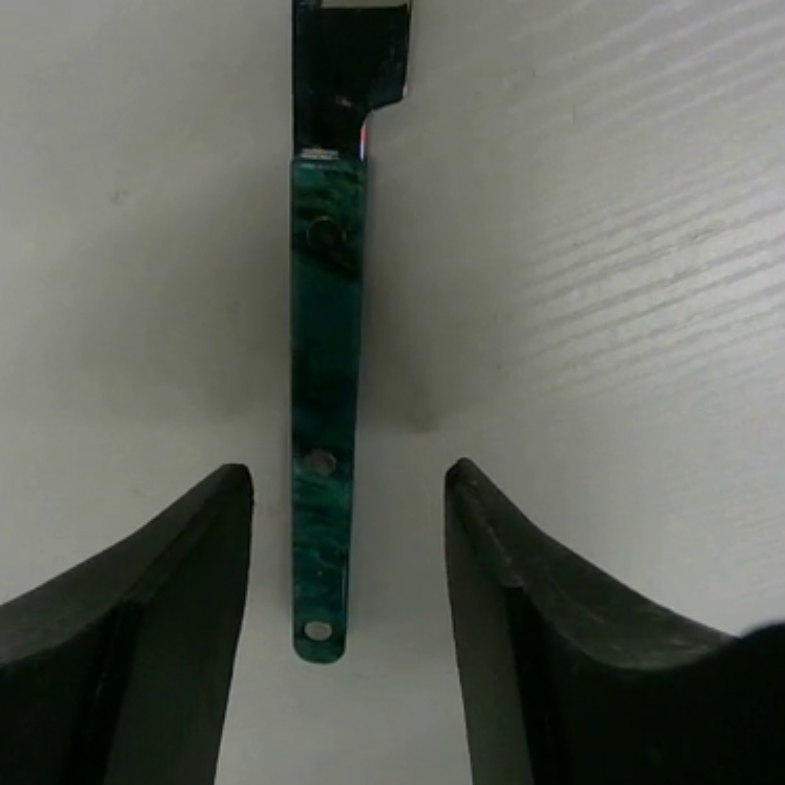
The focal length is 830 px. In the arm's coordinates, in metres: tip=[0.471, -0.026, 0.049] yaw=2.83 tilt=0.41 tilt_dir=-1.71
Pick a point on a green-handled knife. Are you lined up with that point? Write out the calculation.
Green-handled knife: pixel (326, 387)
Going straight down, the gripper lands at: (352, 443)
Gap right in the image: about -0.004 m
Gap up in the image: about 0.012 m
Image right, in the arm's axes = (cos(yaw), sin(yaw)) = (cos(2.83), sin(2.83)) = (-0.952, 0.307)
Image up, in the arm's axes = (-sin(yaw), cos(yaw)) = (-0.307, -0.952)
Move = gap right * image right + gap up * image up = -0.004 * (-0.952, 0.307) + 0.012 * (-0.307, -0.952) = (0.000, -0.013) m
Goal = tip + move = (0.471, -0.026) + (0.000, -0.013) = (0.471, -0.039) m
Distance to move = sqrt(0.000^2 + (-0.013)^2) = 0.013 m
Lined up (within 0.02 m)? 0.013 < 0.02, so yes
